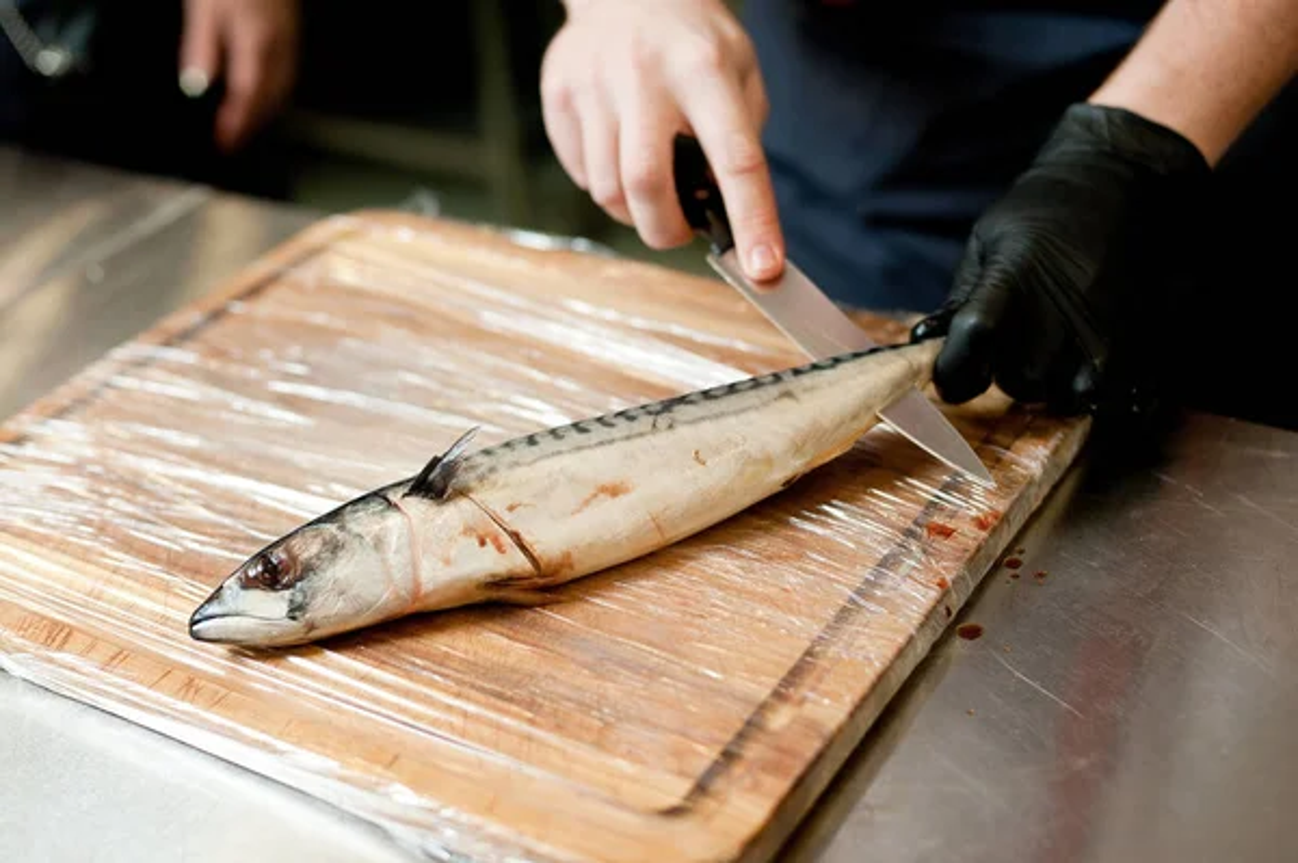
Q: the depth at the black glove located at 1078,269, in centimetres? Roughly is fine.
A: approx. 83 centimetres
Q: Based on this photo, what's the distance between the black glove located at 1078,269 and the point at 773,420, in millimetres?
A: approx. 153 millimetres
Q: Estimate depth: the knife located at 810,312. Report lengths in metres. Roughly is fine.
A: approx. 0.85 metres
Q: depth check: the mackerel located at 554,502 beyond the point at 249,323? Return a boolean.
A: false
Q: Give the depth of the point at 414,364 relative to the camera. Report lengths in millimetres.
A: approx. 909 millimetres
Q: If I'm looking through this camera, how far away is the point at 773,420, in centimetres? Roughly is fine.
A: approx. 79 centimetres
